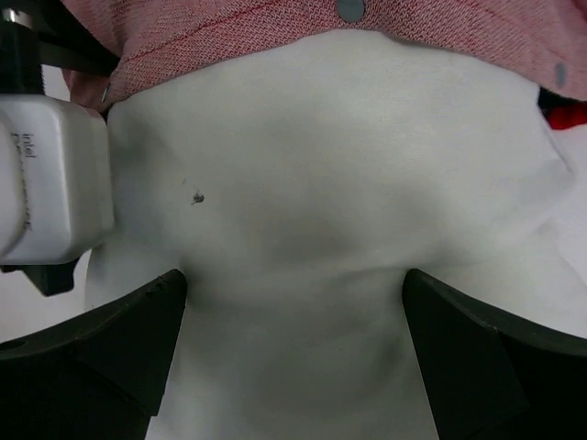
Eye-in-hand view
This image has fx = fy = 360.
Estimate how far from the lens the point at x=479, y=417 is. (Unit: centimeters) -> 8.7cm or so.
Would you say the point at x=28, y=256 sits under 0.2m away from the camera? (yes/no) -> yes
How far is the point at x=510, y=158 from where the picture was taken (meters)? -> Roughly 0.139m.
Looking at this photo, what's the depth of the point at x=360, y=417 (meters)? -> It's about 0.154m away.
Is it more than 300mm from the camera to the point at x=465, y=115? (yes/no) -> no
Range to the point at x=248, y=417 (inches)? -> That's 6.3in.
